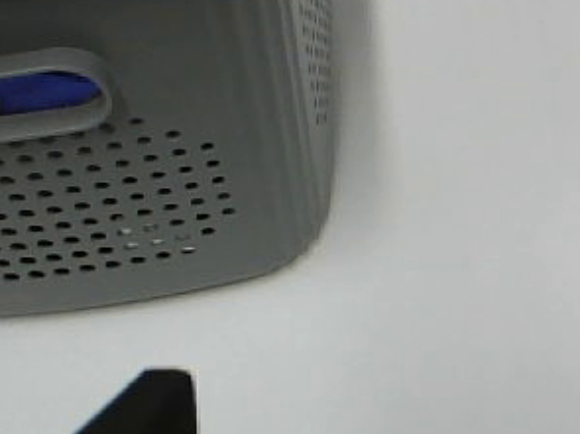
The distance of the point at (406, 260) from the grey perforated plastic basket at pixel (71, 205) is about 15.1 cm.
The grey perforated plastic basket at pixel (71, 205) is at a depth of 38.0 cm.
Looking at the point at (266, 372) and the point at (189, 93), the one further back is the point at (266, 372).
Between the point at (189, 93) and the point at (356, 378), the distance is 14.5 cm.
